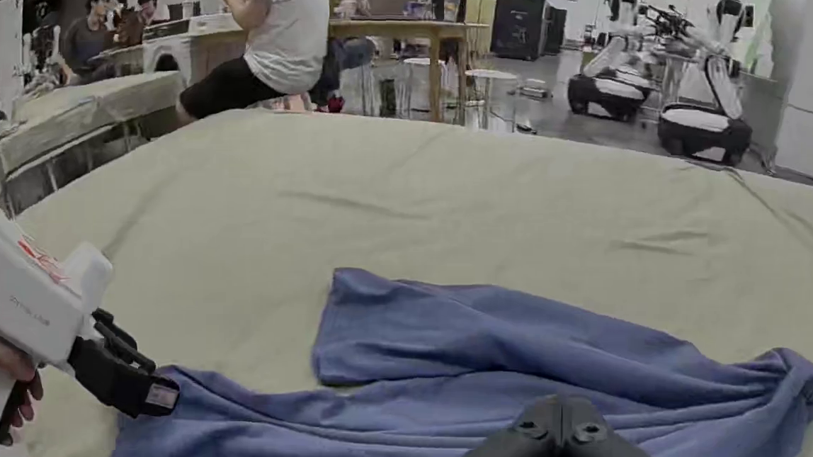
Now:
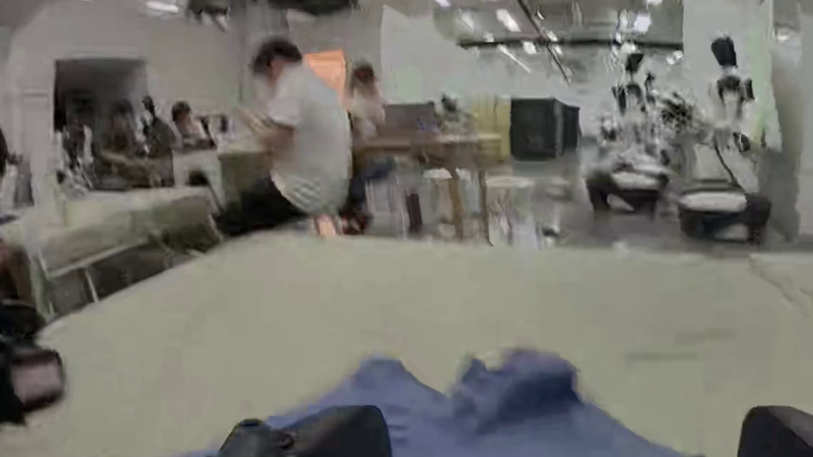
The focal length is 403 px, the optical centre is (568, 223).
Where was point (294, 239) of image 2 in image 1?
[264, 115]
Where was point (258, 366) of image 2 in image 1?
[217, 240]
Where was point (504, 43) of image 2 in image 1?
out of view
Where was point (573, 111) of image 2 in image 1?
[561, 14]
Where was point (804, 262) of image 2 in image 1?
[790, 188]
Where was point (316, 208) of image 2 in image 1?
[287, 88]
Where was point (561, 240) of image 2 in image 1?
[537, 140]
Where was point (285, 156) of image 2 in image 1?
[260, 35]
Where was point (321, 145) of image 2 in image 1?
[299, 22]
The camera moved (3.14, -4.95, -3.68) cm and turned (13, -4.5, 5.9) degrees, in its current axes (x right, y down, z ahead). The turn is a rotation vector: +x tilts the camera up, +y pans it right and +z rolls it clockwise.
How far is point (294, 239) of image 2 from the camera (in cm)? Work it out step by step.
In image 1: (264, 115)
Lens distortion: too large to triangulate
Estimated depth ~ 111.5 cm
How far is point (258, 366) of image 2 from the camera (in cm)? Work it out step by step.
In image 1: (217, 240)
Lens distortion: too large to triangulate
Estimated depth ~ 47.0 cm
